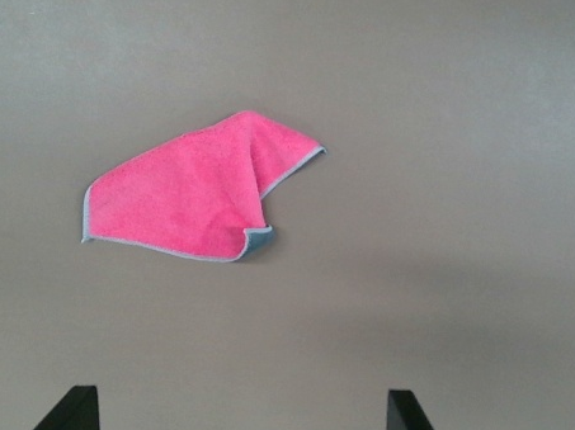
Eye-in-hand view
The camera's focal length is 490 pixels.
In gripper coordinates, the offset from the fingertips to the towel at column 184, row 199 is 9.4 centimetres left, 3.6 centimetres up and 40.7 centimetres forward.
